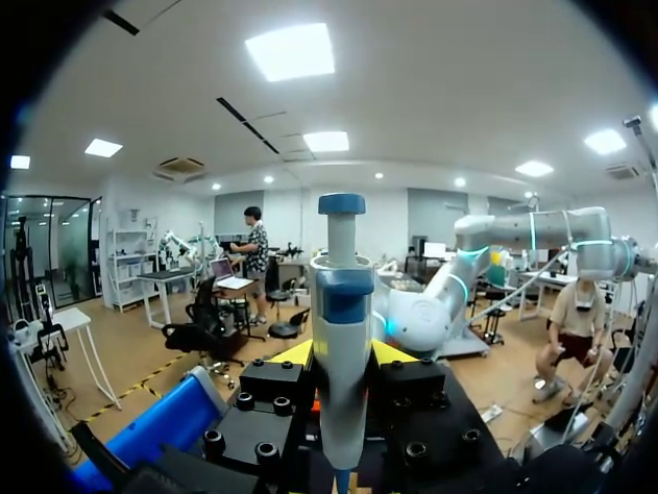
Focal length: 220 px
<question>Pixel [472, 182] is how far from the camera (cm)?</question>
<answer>400.5 centimeters</answer>
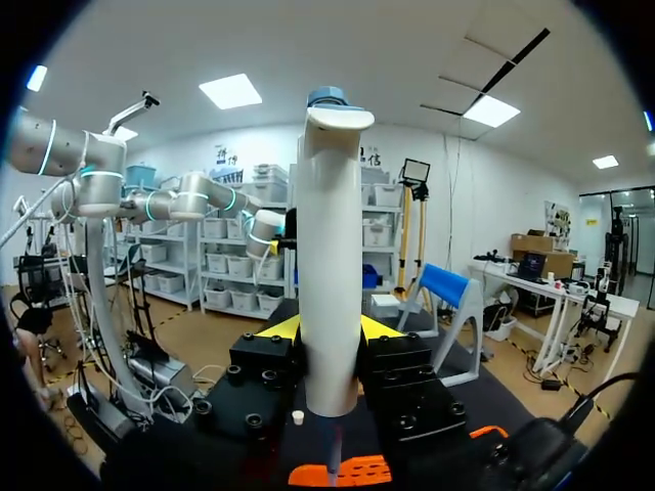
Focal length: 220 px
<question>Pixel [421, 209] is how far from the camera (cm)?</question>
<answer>225.9 centimeters</answer>
